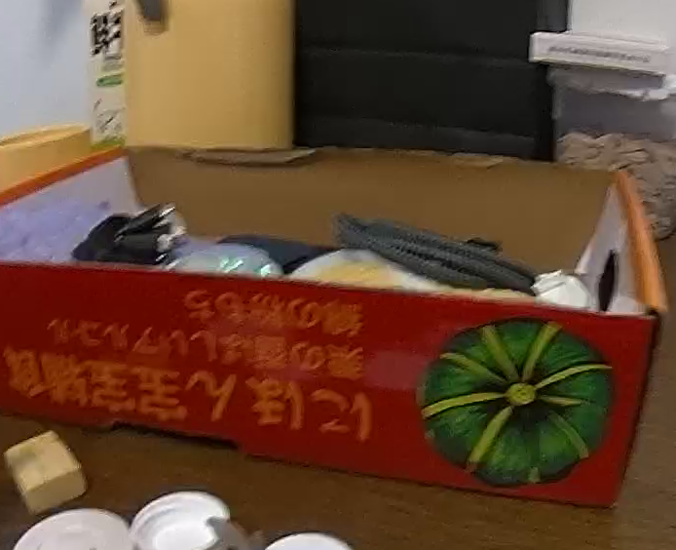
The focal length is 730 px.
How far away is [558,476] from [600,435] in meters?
0.020

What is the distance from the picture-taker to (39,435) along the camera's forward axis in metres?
0.246

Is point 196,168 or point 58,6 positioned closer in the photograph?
point 196,168

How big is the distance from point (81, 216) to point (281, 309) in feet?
0.663

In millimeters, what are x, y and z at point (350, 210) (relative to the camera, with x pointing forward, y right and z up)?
(448, 7, 40)

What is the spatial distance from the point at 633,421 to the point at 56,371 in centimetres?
20.7

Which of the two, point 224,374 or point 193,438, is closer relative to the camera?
point 224,374

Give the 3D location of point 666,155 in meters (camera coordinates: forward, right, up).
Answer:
(0.493, 0.237, 0.096)

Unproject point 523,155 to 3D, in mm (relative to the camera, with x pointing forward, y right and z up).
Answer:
(557, 143, 97)

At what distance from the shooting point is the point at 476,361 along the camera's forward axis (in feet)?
0.685

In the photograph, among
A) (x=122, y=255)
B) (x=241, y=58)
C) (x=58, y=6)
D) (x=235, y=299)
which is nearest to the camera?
(x=235, y=299)

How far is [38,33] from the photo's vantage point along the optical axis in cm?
92.9

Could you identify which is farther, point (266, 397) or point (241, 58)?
point (241, 58)

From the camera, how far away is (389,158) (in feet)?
1.408

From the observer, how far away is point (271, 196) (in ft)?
1.512

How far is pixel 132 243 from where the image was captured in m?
0.344

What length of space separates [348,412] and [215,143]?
359 millimetres

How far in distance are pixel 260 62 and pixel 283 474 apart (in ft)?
1.248

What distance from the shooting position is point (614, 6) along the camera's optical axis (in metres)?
0.596

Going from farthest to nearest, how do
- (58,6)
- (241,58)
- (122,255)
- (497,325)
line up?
(58,6)
(241,58)
(122,255)
(497,325)

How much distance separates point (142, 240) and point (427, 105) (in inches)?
12.48

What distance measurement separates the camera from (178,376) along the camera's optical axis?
0.805 feet

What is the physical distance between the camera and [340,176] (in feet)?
1.451
